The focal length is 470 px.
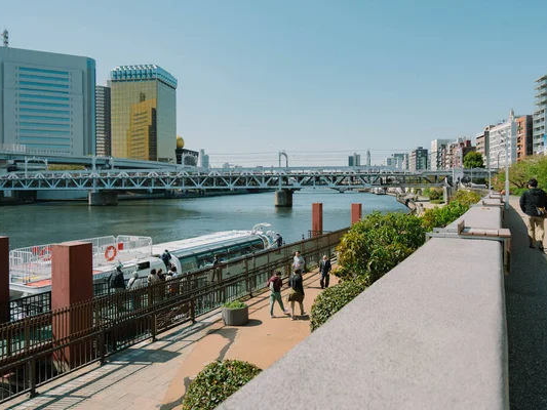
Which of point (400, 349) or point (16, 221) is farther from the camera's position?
point (16, 221)

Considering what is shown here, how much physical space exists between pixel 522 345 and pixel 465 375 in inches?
149

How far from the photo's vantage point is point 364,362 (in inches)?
93.6

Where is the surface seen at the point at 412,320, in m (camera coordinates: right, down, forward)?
(0.88, 0.73, 2.99)

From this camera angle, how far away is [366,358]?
7.94 ft

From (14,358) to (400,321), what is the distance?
11.8 m

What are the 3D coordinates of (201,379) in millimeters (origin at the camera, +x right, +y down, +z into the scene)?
(-830, 2022, 5388)

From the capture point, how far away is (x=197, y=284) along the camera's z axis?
54.2ft

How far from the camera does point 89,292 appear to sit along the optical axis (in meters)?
12.7

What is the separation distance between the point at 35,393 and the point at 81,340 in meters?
1.81

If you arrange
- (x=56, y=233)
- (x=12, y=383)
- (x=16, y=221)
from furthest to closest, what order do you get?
(x=16, y=221) > (x=56, y=233) > (x=12, y=383)

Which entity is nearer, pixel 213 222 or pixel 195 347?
pixel 195 347

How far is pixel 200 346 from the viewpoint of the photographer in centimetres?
1162

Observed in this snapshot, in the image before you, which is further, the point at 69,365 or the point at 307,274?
the point at 307,274

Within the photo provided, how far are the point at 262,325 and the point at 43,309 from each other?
28.7 feet

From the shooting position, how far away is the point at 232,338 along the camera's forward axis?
1215 cm

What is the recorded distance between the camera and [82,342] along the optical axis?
11757mm

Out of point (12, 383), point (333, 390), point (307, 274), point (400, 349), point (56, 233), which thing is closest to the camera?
point (333, 390)

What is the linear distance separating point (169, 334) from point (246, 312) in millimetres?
2273

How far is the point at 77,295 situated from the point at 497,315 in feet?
38.0

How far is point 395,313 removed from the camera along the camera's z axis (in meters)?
3.13

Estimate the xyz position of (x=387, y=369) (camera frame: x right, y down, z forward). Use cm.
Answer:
(56, 81, 230)

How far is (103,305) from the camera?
12.8 m
